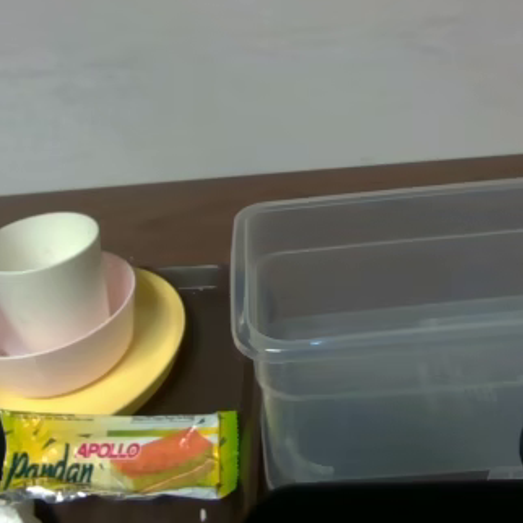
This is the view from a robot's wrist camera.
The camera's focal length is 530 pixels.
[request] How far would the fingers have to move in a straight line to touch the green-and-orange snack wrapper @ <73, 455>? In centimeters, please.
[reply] 20.9
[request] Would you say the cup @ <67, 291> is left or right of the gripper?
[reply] left
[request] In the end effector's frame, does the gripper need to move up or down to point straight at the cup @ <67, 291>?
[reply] down
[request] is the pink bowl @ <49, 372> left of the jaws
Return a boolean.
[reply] true
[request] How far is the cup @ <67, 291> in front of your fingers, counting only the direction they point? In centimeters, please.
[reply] 19.9
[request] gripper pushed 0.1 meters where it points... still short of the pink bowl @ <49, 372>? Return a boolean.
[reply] true
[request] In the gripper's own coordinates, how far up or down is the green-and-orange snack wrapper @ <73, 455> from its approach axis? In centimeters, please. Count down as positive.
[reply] 13.7
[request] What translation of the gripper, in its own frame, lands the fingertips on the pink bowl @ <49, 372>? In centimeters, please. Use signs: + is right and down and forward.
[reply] [-12.2, 12.6, 18.2]
